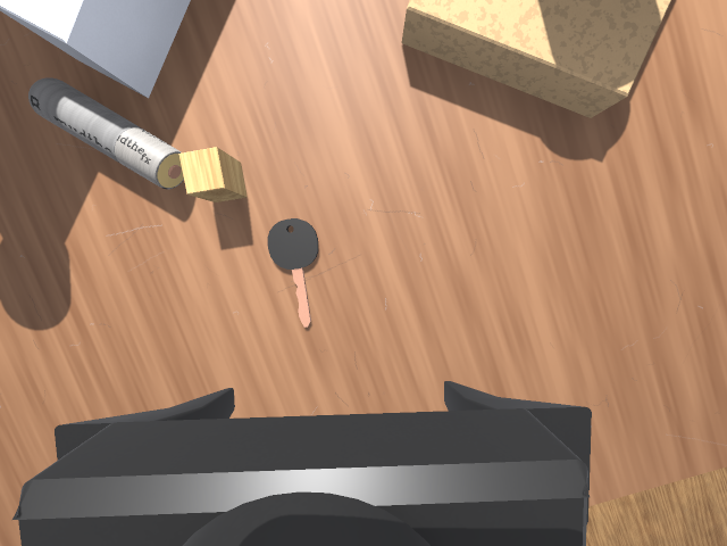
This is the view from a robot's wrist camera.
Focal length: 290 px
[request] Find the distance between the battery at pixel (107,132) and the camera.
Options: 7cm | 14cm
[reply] 14cm
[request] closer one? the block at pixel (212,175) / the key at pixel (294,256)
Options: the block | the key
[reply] the block
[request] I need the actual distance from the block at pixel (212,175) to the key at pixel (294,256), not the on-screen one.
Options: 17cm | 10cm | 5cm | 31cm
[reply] 5cm
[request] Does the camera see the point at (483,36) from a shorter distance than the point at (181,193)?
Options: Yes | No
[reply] Yes
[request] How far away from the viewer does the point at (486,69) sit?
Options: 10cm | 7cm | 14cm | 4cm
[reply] 14cm
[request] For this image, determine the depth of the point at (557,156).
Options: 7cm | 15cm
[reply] 15cm
